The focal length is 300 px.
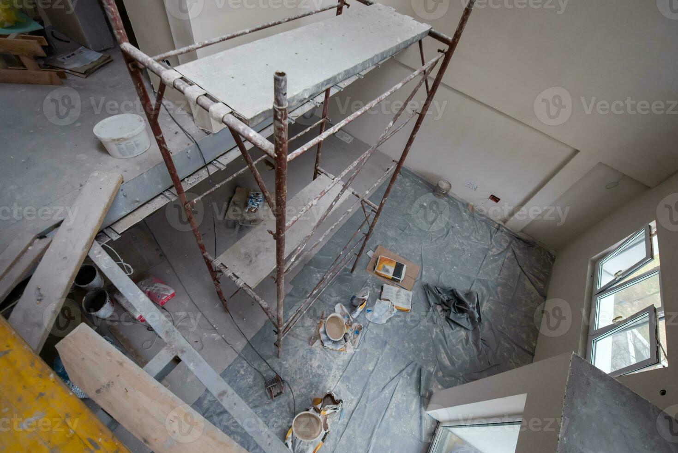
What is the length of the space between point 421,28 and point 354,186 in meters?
3.01

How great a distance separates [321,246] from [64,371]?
302 centimetres

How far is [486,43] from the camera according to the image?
4.01 m

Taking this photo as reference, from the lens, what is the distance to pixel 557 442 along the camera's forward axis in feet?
5.24

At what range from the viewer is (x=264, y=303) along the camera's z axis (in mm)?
2836

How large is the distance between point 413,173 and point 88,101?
4942mm

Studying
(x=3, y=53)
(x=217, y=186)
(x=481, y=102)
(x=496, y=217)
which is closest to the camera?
(x=217, y=186)

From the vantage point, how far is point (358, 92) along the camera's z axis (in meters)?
5.75

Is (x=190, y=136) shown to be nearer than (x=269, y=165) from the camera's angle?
Yes

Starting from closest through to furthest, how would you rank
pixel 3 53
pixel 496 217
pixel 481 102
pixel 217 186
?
pixel 217 186 < pixel 3 53 < pixel 481 102 < pixel 496 217

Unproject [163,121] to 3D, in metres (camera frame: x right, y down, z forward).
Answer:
(-1.85, -1.11, 3.13)

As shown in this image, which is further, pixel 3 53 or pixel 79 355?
pixel 3 53

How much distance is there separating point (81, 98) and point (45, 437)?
339 cm

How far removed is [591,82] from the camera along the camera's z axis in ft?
12.0

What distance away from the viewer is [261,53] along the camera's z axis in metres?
2.10

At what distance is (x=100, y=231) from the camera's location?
2.46 metres

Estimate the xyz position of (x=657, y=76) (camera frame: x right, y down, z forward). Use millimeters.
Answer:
(3544, -1664, 3295)

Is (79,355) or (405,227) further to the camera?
(405,227)

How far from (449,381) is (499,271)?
2.01m

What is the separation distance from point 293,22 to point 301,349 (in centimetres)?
411

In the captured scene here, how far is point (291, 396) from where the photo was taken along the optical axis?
3301 millimetres

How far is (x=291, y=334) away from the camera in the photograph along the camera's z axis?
145 inches

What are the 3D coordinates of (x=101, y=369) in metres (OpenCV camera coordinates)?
(-1.34, 0.80, 1.67)
